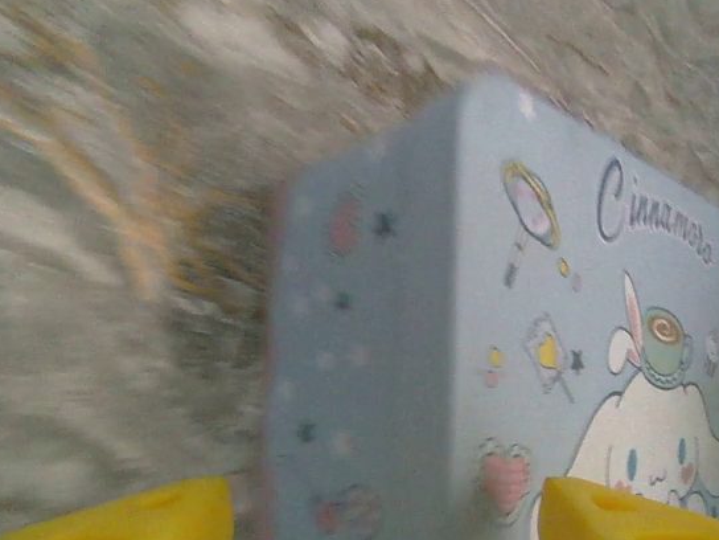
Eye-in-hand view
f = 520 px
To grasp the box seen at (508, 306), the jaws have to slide right.
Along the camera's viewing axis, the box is 10.0 cm out.
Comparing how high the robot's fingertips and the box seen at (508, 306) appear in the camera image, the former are lower.
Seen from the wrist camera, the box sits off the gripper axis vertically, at 2.9 cm up.
